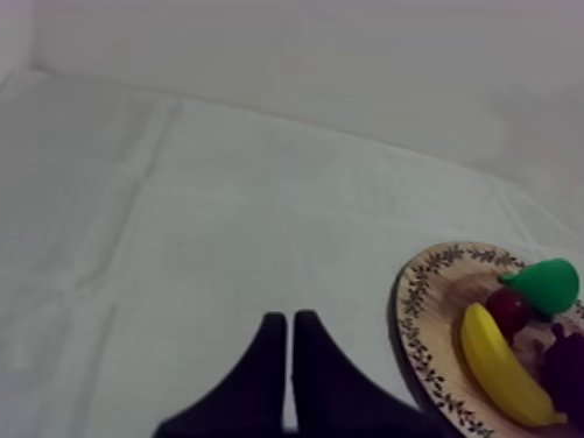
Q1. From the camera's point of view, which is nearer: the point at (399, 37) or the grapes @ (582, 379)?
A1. the grapes @ (582, 379)

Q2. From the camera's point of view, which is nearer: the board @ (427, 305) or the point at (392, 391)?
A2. the point at (392, 391)

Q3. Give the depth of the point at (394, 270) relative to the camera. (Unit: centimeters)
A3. 46.1 cm

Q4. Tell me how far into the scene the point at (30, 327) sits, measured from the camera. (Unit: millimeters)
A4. 284 mm

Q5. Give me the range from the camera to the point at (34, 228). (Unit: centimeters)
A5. 36.3 cm

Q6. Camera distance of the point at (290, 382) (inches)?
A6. 4.2 in

